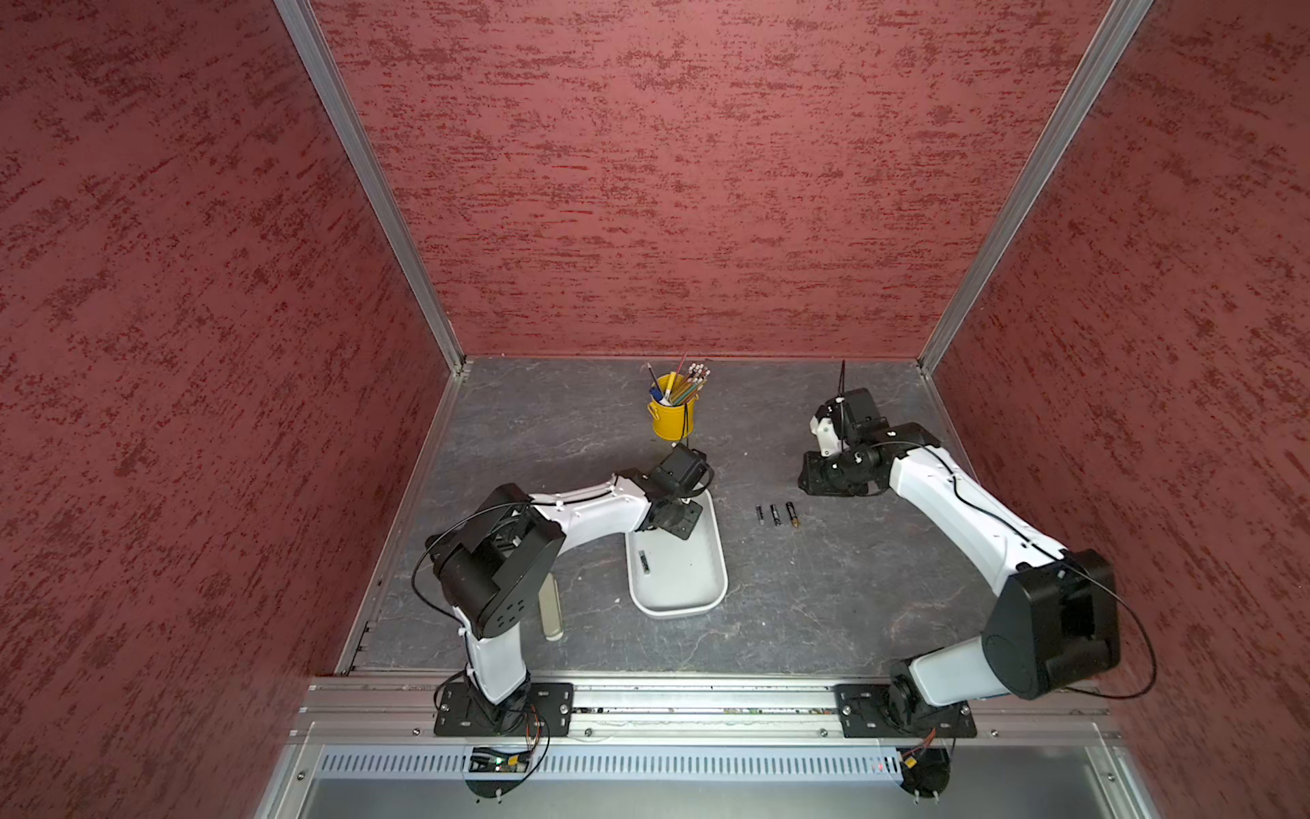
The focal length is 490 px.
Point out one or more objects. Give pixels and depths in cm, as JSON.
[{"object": "coloured pencils bundle", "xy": [680, 387], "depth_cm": 100.6}]
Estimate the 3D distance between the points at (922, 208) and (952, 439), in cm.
52.4
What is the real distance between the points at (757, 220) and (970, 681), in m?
0.815
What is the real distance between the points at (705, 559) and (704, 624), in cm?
11.3
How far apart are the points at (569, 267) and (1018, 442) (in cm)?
97.2
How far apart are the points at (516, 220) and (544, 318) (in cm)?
25.0
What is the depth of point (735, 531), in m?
0.954
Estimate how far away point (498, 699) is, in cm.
62.3
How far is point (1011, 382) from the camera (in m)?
0.982
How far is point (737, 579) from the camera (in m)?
0.889
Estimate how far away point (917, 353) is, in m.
1.265
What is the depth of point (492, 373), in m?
1.209
